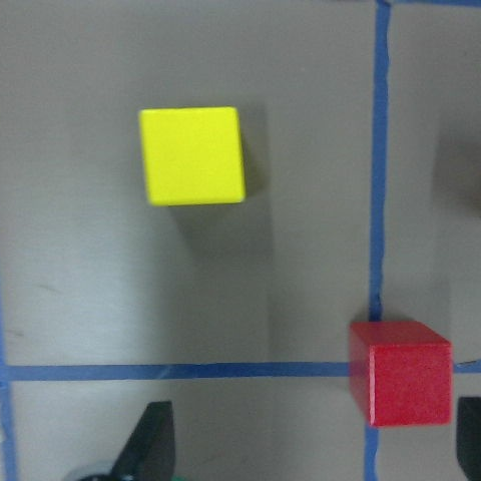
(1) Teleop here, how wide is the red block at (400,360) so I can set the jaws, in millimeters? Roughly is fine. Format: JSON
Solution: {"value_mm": 60}
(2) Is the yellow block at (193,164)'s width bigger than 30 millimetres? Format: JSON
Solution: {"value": true}
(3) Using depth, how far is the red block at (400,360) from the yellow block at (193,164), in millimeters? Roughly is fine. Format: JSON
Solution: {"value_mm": 153}
